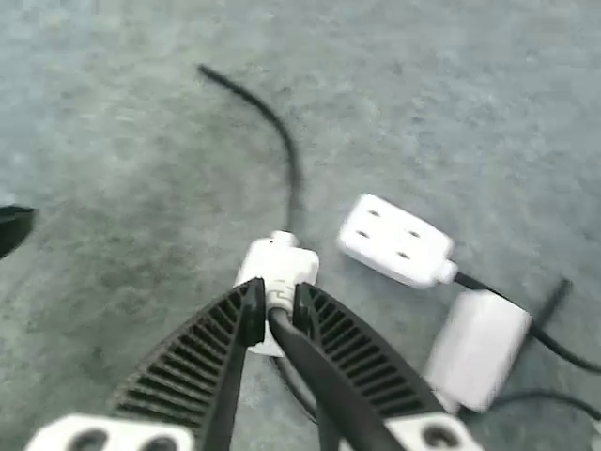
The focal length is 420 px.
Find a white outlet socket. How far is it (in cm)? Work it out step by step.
Pixel: (394, 240)
Endpoints: (347, 218), (455, 274)
Apparent size = sqrt((455 - 347)^2 + (274 - 218)^2) = 122 px
True size ≈ 6.0 cm
Distance = focal length * true size / apparent size = 420 * 6.0 / 122 = 20.7 cm
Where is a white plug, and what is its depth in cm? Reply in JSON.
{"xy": [279, 263], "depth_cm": 14.8}
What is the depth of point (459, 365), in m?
0.180
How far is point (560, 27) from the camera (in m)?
0.265
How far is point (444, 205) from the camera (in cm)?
22.9
